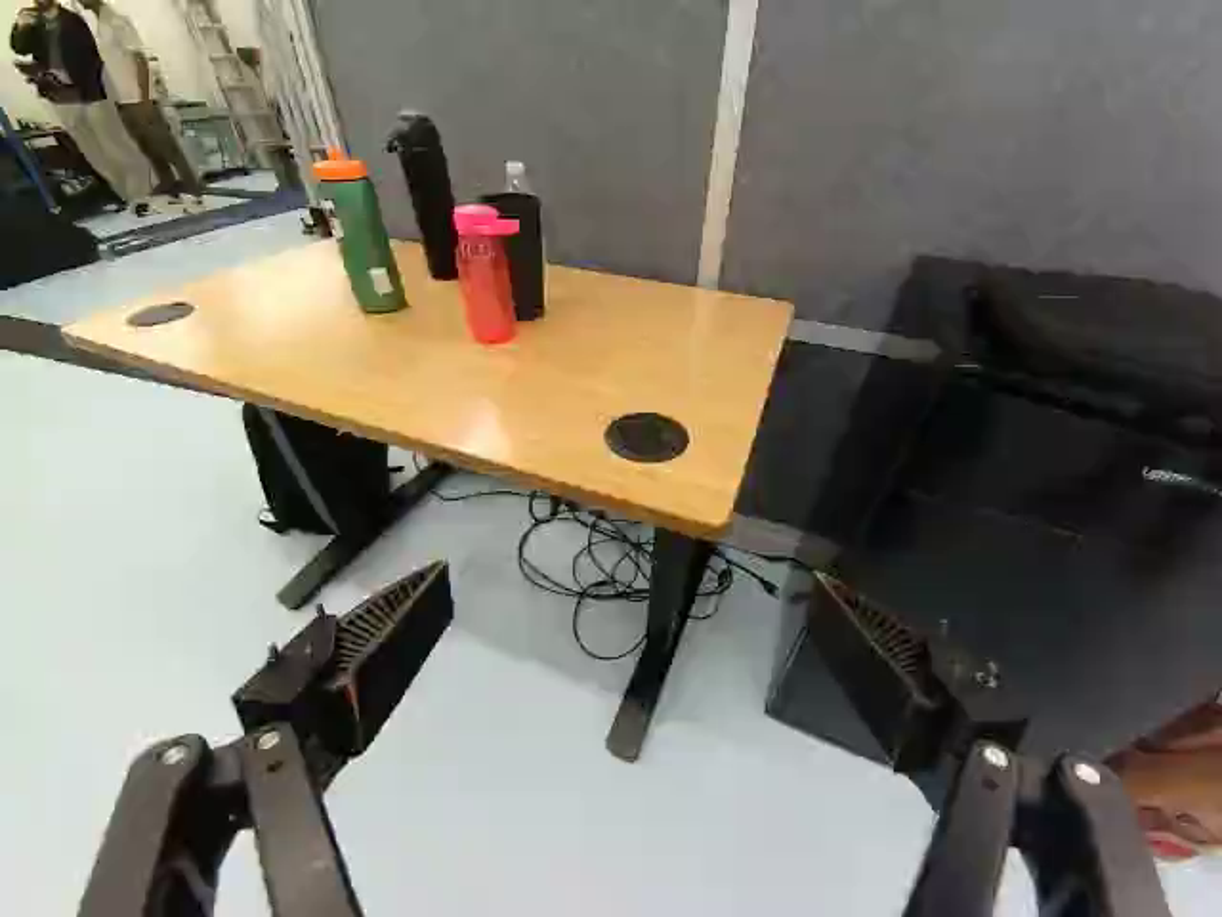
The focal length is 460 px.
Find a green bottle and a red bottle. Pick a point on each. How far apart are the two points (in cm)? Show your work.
Green bottle: at (346, 186), depth ~ 63.0 cm
Red bottle: at (482, 228), depth ~ 58.3 cm
Difference across the image ~ 22.3 cm
Depth difference = 63.0 - 58.3 = 4.7 cm
Total distance = sqrt(difference across the image**2 + depth difference**2) = sqrt(22.3**2 + 4.7**2) = 22.8 cm
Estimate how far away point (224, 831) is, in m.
0.103
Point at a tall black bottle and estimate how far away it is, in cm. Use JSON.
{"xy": [413, 138], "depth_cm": 73.2}
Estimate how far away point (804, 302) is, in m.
0.860
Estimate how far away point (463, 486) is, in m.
1.433
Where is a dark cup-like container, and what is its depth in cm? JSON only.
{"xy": [524, 247], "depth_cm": 68.0}
